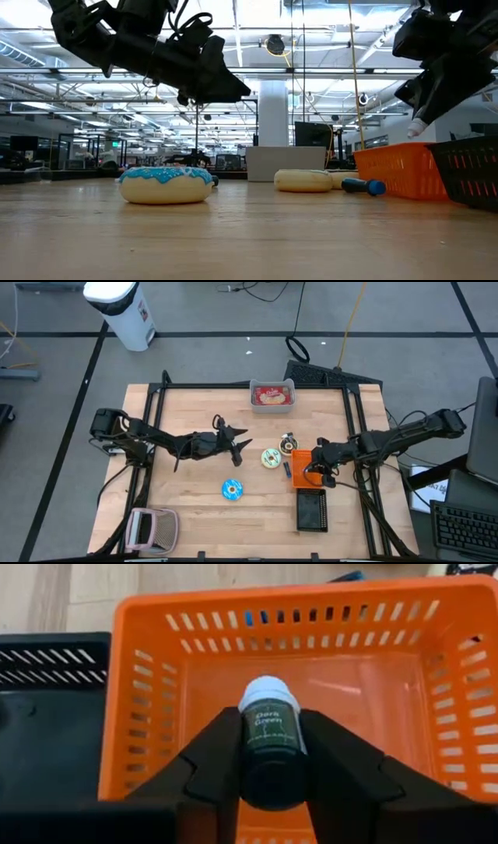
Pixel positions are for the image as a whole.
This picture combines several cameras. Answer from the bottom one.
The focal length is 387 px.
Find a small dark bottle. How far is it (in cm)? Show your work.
Pixel: (272, 737)
Endpoints: (243, 744), (304, 742)
Size in pixels = √((304 − 243)² + (744 − 742)²) = 61 px
Real size ≈ 1.4 cm
Distance = focal length × real size ÷ size in pixels = 387 × 1.4 ÷ 61 = 8.9 cm
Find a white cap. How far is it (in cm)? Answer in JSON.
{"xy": [271, 693], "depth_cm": 10.5}
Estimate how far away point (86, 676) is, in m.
0.20
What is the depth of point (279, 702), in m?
0.10
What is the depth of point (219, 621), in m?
0.20
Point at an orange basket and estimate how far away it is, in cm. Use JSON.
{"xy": [441, 689], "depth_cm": 17.4}
